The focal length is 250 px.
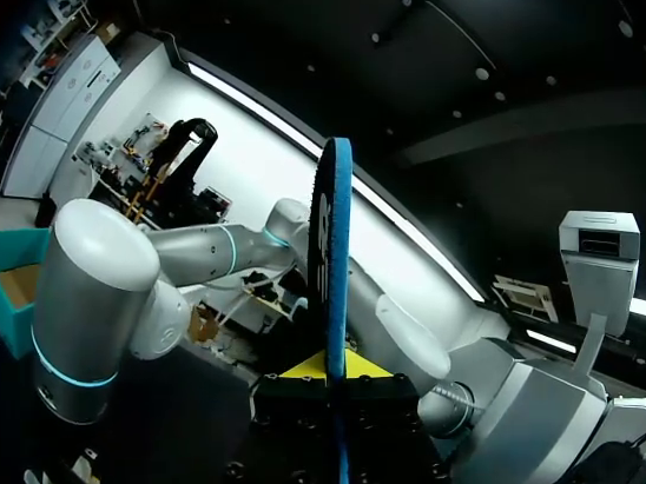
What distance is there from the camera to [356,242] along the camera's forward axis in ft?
11.302

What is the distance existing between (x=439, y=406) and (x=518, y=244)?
366.0 centimetres

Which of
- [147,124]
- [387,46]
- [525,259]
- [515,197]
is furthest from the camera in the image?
[525,259]

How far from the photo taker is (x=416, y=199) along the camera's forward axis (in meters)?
3.274

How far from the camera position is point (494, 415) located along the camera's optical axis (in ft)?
0.861

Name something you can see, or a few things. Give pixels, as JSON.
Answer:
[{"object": "insole", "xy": [337, 251]}]

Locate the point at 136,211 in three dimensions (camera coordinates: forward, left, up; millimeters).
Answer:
(2115, 2013, 357)

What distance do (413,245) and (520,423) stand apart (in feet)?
12.237

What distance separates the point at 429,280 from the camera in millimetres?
3887

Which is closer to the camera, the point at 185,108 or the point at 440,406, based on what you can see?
the point at 440,406

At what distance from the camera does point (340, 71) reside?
8.105 feet

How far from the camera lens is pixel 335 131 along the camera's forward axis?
9.468ft

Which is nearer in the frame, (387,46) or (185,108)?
(387,46)

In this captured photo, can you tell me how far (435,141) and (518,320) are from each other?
3569 mm

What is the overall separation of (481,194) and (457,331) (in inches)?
113.36

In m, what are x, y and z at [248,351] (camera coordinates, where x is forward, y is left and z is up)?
(3.017, 1.026, -1.454)

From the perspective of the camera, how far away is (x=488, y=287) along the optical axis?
3700 mm

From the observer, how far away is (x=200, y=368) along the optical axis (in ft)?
2.499
